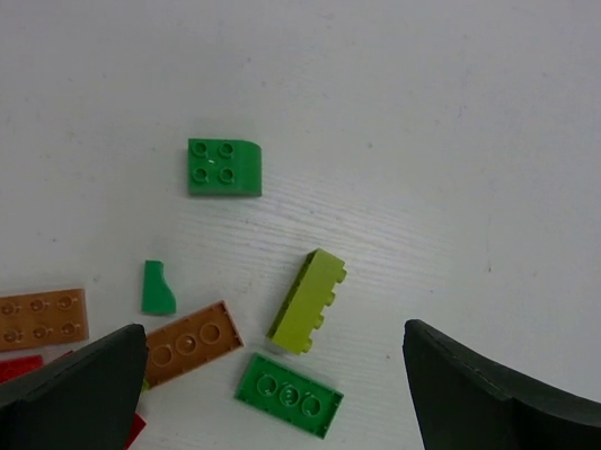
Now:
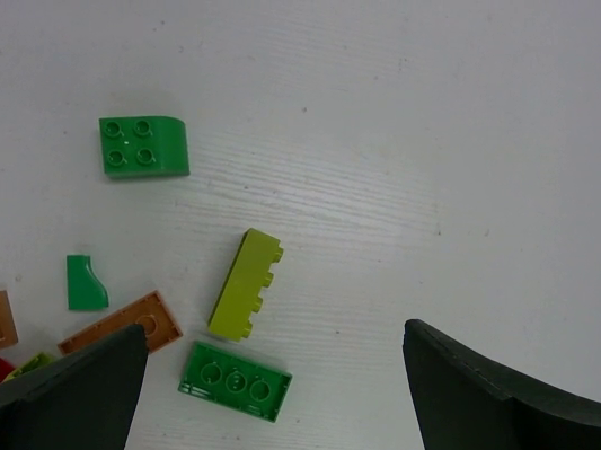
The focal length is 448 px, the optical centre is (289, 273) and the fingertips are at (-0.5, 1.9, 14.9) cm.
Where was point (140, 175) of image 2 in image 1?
[217, 193]
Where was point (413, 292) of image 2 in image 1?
[463, 324]
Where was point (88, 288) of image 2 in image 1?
[160, 293]
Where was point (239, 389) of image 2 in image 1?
[292, 403]
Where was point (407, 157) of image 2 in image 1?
[462, 196]
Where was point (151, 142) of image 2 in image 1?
[233, 163]
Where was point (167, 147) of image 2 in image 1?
[245, 169]
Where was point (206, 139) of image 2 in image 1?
[280, 165]
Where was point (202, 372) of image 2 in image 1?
[258, 383]
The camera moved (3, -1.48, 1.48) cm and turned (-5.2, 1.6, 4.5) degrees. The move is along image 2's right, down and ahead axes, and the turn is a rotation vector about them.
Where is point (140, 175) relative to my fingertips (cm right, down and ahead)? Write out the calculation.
Match in image 1: (217, 193)
Lens distortion: small
With the camera's turn undone = (217, 193) rotated by (5.2, -1.6, -4.5) degrees = (195, 156)
Disparity in x = 195 - 140 = 55 px
Pixels from centre = 195 - 289 = -94 px
Depth = (focal length · move right - pixels from centre · move ahead) / disparity = (448 · 3 - (-94) · 1.48) / 55 = (1344 - (-139.12)) / 55 = 1483.12 / 55 = 27.0 cm
Right of the camera = (x - centre x) · depth / focal length = (140 - 289) · 27.0 / 448 = -9.0 cm
Down from the camera = (y - centre y) · depth / focal length = (175 - 273) · 27.0 / 448 = -5.9 cm
Offset = (right, down, depth) - fingertips = (-9.0, -5.9, 27.0) - (-0.5, 1.9, 14.9) = (-8.5, -7.8, 12.1) cm
Between the fingers? no
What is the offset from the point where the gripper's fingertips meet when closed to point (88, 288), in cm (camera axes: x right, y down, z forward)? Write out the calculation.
Match in image 1: (160, 293)
Lens distortion: small
With the camera's turn undone = (160, 293) rotated by (5.2, -1.6, -4.5) degrees = (147, 263)
Disparity in x = 147 - 88 = 59 px
Pixels from centre = 147 - 289 = -142 px
Depth = (focal length · move right - pixels from centre · move ahead) / disparity = (448 · 3 - (-142) · 1.48) / 59 = (1344 - (-210.16)) / 59 = 1554.16 / 59 = 26.3 cm
Right of the camera = (x - centre x) · depth / focal length = (88 - 289) · 26.3 / 448 = -11.8 cm
Down from the camera = (y - centre y) · depth / focal length = (288 - 273) · 26.3 / 448 = 0.9 cm
Offset = (right, down, depth) - fingertips = (-11.8, 0.9, 26.3) - (-0.5, 1.9, 14.9) = (-11.3, -1.0, 11.4) cm
Between the fingers? no
